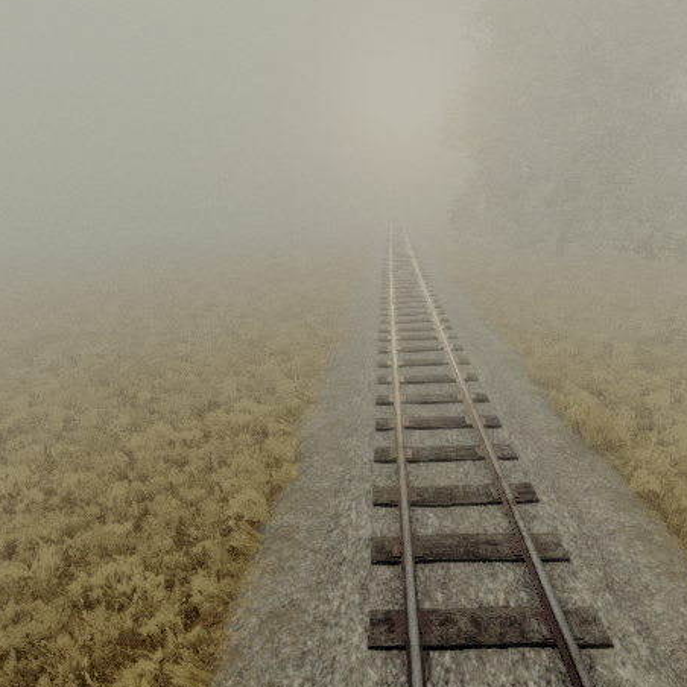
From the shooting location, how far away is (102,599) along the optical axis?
6686mm

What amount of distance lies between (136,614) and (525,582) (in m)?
4.93

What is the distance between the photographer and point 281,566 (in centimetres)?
654

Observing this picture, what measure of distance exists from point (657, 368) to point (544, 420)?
4915 mm

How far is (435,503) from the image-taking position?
23.7 ft

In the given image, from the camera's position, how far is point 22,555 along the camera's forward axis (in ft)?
24.9

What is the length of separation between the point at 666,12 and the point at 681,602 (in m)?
24.9

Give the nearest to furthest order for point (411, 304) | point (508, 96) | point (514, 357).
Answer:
point (514, 357)
point (411, 304)
point (508, 96)

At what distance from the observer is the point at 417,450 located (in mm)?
8739

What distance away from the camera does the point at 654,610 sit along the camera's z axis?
17.6 feet

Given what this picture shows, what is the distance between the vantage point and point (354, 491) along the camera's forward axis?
7827mm

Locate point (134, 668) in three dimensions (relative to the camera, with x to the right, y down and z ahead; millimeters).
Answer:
(-2228, 3482, 5219)

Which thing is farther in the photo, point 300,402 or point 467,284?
point 467,284

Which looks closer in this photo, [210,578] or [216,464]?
[210,578]

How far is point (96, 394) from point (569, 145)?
24370 mm

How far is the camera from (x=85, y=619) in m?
6.04

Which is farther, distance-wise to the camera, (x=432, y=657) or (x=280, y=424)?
(x=280, y=424)

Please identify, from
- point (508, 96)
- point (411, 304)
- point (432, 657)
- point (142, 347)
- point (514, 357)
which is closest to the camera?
point (432, 657)

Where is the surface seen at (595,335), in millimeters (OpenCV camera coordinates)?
(8034, -247, 15199)

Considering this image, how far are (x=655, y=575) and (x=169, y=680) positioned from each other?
19.4 feet

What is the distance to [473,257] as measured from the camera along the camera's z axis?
34344mm

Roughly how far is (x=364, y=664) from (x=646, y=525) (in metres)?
4.63
